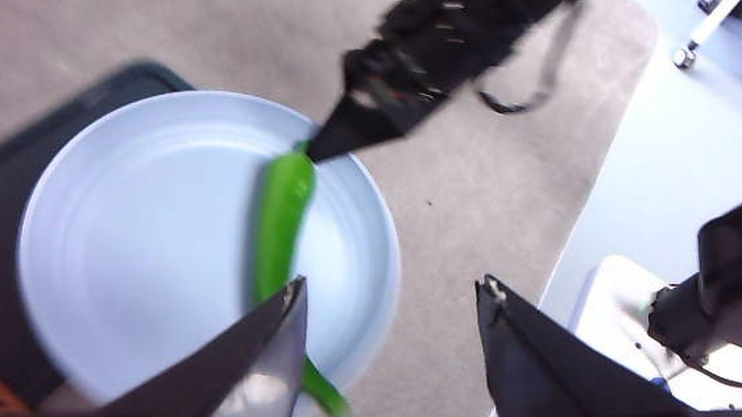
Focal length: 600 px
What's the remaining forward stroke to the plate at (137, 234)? 188 mm
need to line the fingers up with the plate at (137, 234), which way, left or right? Left
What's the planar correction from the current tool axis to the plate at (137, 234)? Left: 143 mm, down: 76 mm
